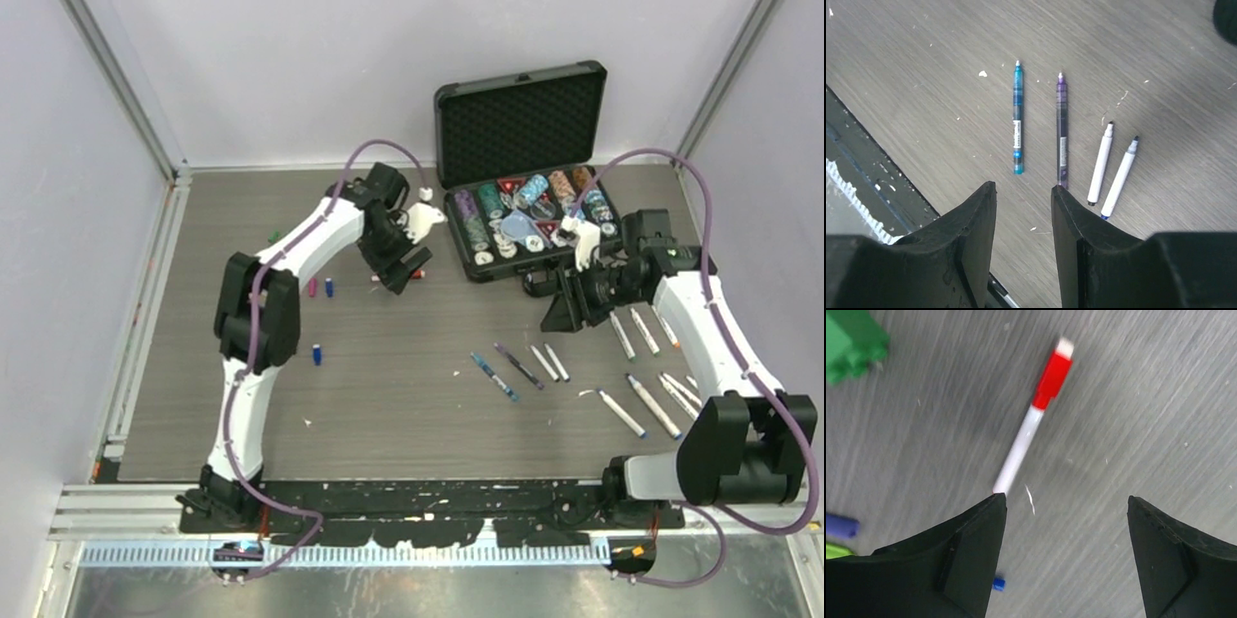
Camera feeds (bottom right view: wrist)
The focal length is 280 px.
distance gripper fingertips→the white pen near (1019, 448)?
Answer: The distance from the fingertips to the white pen near (1019, 448) is 1.9 inches.
